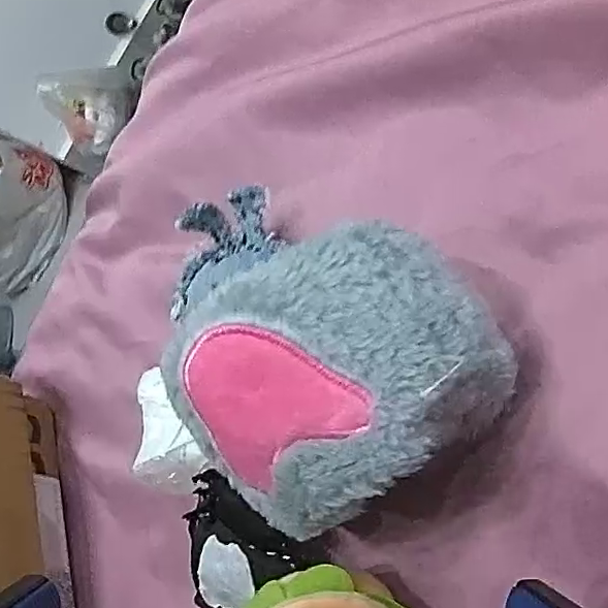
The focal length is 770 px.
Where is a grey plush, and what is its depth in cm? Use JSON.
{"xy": [330, 390], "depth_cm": 17.3}
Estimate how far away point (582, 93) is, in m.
0.201
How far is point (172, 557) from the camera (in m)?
0.281
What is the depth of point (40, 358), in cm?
37.2
